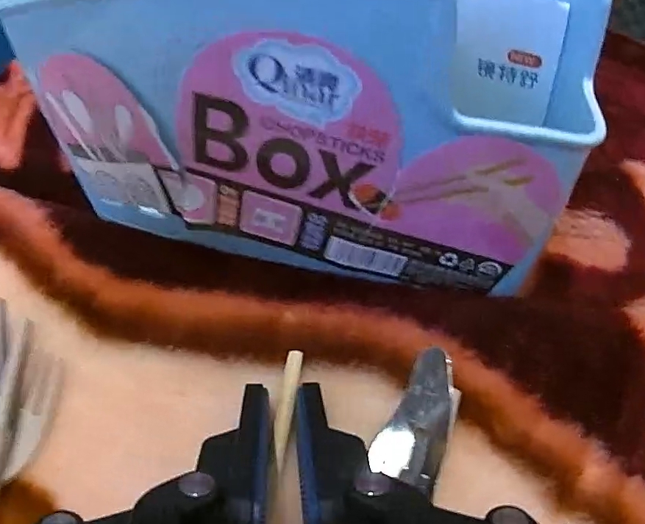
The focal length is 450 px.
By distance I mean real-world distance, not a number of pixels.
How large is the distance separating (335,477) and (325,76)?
0.087 m

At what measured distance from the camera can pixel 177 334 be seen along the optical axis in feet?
0.464

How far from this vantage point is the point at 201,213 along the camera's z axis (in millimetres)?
148

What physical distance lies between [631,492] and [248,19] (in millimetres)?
170

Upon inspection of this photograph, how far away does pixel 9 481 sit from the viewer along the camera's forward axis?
4.27 inches

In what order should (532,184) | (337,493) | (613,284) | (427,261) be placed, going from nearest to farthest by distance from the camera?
1. (337,493)
2. (532,184)
3. (427,261)
4. (613,284)

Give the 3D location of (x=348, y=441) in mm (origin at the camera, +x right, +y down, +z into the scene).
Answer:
(6, 39, 94)

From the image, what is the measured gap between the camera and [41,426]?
12.1 centimetres

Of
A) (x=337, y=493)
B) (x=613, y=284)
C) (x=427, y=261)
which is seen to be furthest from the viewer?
(x=613, y=284)

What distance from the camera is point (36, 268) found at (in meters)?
0.160

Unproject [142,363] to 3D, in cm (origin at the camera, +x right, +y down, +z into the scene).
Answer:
(-5.8, 3.3, 13.5)

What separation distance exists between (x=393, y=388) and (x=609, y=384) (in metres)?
0.076

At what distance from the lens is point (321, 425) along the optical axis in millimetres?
98

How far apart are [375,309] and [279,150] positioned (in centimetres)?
6.0

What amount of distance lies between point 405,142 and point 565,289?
0.107 m

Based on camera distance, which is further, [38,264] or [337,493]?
[38,264]

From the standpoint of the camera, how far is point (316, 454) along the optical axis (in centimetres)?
8.8

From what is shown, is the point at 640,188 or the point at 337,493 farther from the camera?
the point at 640,188

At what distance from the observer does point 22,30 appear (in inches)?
4.18

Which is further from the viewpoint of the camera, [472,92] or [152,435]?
[472,92]

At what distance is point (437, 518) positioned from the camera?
70 mm

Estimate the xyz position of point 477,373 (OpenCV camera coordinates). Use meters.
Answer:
(0.049, 0.034, 0.131)

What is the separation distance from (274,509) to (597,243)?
0.170 meters
